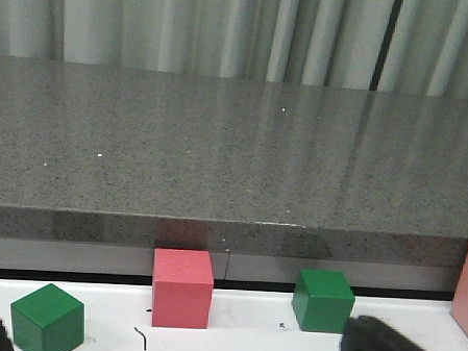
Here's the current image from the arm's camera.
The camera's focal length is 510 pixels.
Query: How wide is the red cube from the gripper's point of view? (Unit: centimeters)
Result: About 6.0 centimetres.
